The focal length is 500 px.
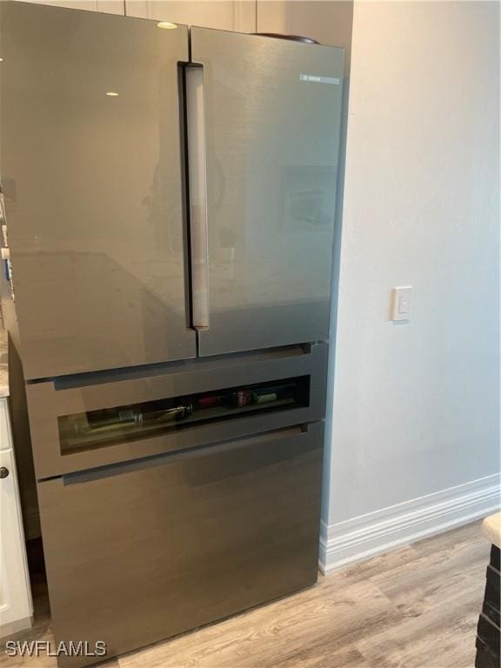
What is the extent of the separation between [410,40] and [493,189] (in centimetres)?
67

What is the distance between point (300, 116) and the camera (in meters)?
1.48

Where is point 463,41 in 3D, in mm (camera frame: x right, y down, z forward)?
(750, -1033, 1781)

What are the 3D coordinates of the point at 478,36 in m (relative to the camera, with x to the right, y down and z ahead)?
(0.82, -1.07, 1.81)

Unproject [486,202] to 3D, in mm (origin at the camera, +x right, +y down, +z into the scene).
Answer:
(935, -522, 1999)

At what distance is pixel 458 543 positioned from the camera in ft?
7.29

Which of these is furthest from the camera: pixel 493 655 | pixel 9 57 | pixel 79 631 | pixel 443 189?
pixel 443 189

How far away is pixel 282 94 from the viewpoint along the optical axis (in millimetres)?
1439

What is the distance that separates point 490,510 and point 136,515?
177 cm

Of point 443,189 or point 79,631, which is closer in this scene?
point 79,631

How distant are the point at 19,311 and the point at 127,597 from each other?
958 mm

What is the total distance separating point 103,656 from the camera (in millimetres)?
1606

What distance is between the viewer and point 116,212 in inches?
51.3

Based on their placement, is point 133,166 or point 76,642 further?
point 76,642

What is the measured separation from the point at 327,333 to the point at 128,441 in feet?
2.41

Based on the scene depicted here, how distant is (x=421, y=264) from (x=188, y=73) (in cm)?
109

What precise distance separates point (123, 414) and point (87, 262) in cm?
47

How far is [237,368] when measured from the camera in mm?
1581

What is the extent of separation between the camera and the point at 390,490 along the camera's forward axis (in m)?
2.12

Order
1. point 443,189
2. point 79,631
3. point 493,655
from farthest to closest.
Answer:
point 443,189, point 79,631, point 493,655

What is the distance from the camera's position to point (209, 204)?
1.41m

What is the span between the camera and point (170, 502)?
157 cm

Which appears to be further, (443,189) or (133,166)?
(443,189)
